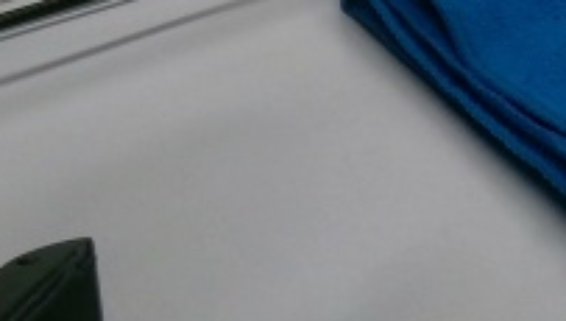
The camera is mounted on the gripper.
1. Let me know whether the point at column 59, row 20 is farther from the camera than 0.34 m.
no
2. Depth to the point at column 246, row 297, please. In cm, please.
Maybe 15.1 cm.
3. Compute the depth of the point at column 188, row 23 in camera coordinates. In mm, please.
221 mm, roughly.
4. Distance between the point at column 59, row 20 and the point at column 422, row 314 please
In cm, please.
About 15.6 cm apart.
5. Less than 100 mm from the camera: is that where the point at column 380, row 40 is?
no
